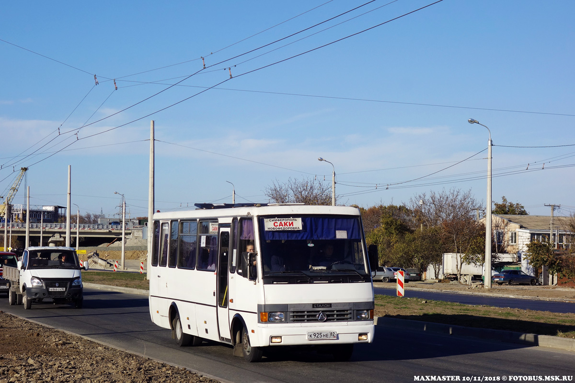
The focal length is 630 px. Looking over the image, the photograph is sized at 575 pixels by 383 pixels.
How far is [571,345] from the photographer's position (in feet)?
39.8

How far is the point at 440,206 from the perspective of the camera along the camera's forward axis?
66250mm

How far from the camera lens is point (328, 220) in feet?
34.8

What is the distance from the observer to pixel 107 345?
12.2 meters

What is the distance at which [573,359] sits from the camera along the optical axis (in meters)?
11.0

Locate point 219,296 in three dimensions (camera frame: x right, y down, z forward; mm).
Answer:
(-1211, 1856, 11094)

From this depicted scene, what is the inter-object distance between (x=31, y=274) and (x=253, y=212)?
13.4 metres

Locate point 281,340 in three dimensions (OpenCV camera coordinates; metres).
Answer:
(-0.10, 2.29, 9.65)

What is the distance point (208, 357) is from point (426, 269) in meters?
54.0

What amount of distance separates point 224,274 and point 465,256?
1859 inches

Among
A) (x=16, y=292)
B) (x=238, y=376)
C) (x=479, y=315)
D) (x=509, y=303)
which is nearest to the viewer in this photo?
(x=238, y=376)

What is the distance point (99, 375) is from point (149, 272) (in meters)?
5.87

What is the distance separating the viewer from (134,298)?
2762 cm

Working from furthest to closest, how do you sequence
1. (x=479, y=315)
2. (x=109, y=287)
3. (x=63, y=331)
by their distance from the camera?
(x=109, y=287) → (x=479, y=315) → (x=63, y=331)

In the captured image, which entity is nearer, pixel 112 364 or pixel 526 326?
pixel 112 364

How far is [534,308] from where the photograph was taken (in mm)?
23844

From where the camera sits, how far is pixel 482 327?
14.9 metres

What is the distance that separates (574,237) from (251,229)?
42390mm

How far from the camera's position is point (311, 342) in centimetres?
973

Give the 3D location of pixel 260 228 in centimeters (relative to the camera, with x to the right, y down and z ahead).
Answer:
(-44, 61, 1028)

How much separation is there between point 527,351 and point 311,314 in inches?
195

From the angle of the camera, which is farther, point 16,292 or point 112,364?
point 16,292

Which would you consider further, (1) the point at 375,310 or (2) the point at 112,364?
(1) the point at 375,310
